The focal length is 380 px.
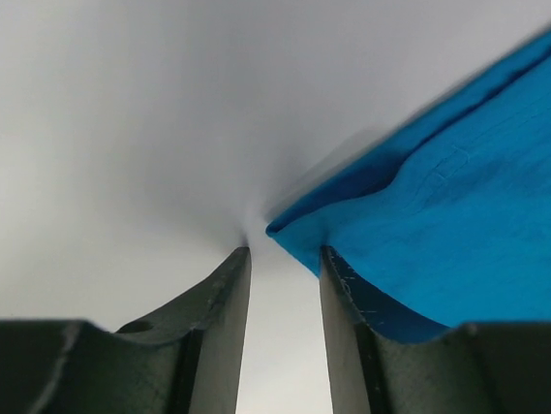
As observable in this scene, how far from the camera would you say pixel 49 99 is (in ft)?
0.38

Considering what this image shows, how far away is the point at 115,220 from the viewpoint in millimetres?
142

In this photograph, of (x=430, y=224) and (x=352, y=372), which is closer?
(x=352, y=372)

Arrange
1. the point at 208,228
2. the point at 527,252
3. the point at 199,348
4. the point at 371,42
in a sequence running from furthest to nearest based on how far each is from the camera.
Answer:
the point at 527,252 > the point at 208,228 > the point at 371,42 > the point at 199,348

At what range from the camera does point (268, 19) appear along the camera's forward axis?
110 millimetres

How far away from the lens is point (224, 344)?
94 millimetres

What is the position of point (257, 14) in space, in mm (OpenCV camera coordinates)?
(-5, -55, 109)

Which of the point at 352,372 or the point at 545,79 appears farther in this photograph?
the point at 545,79

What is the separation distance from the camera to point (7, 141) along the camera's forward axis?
123mm

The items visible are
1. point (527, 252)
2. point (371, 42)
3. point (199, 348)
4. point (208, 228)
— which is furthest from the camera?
point (527, 252)

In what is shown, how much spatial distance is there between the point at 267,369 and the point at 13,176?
0.14 m

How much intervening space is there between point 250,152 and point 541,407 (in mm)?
113

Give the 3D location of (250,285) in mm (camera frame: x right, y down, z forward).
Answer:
(-11, 34, 165)

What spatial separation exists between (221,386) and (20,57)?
0.350 ft

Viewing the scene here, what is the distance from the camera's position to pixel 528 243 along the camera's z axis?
17.3 centimetres

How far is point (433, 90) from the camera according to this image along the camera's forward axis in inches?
4.94

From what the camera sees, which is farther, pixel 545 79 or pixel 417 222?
pixel 417 222

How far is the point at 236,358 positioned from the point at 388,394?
6.8 cm

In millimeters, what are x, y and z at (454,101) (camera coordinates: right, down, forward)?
(63, -37, 130)

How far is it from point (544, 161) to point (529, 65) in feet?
0.14

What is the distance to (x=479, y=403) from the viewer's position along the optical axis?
0.04 m

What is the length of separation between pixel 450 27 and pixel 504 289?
0.457ft

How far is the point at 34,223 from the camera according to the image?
140 mm
